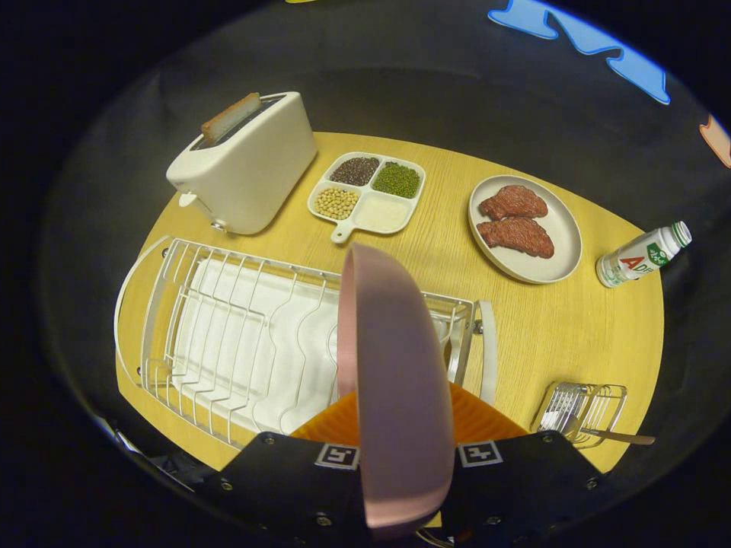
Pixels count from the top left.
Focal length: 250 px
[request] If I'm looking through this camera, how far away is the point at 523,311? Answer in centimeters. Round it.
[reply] 27 centimeters.
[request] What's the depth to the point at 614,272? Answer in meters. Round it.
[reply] 0.23 meters.
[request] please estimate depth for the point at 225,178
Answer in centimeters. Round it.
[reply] 24 centimeters.
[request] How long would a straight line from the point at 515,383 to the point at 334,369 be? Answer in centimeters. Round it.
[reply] 22 centimeters.
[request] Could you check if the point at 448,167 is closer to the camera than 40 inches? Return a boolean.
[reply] True
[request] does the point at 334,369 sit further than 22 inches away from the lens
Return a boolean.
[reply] False
